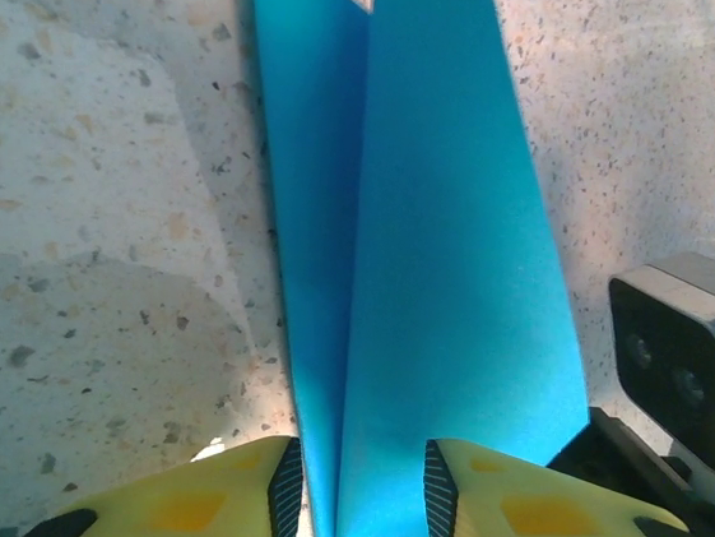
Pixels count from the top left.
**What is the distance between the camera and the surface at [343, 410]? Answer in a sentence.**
The camera sees the surface at [343, 410] at a depth of 11.3 centimeters.

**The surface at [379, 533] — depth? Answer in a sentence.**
In this image, the depth of the surface at [379, 533] is roughly 11.9 centimeters.

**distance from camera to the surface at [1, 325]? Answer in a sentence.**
The distance between the lens and the surface at [1, 325] is 6.8 centimeters.

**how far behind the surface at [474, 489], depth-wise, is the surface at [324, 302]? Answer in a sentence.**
Subtracting the depth of the surface at [474, 489] from that of the surface at [324, 302] gives 3.7 centimeters.

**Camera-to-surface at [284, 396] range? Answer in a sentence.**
The surface at [284, 396] appears at a camera distance of 10.6 centimeters.

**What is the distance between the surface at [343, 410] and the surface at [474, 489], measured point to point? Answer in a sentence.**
The Euclidean distance from the surface at [343, 410] to the surface at [474, 489] measures 4.9 centimeters.

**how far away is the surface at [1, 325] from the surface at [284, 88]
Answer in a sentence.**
From the surface at [284, 88] to the surface at [1, 325] it is 5.8 centimeters.

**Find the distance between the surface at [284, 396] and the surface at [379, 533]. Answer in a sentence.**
Measured point to point, the surface at [284, 396] and the surface at [379, 533] are 4.5 centimeters apart.

